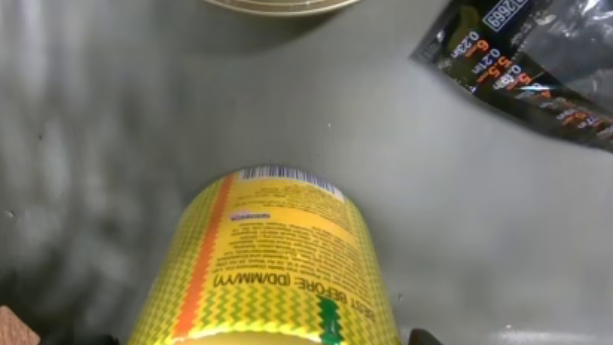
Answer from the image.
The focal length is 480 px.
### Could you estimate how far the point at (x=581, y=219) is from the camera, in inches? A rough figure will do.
Its depth is about 6 inches.

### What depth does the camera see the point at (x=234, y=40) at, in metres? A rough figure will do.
Estimated at 0.12 metres.

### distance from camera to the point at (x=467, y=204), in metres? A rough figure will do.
I'd estimate 0.14 metres.

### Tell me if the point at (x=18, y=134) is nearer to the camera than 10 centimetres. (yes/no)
No.

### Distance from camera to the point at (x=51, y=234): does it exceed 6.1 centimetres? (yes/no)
Yes.

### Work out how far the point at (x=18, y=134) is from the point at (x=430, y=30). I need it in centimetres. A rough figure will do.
Close to 11 centimetres.

